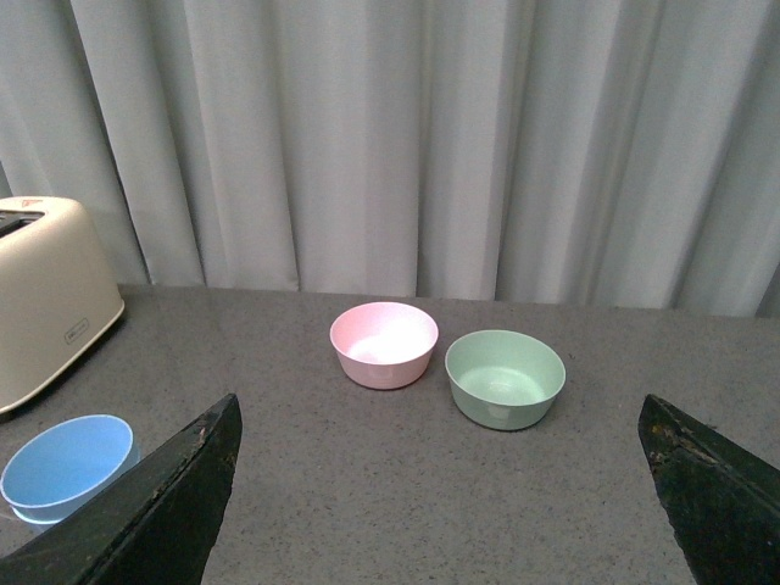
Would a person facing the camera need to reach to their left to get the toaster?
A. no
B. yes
A

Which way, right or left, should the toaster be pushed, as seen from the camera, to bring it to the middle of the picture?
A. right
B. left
A

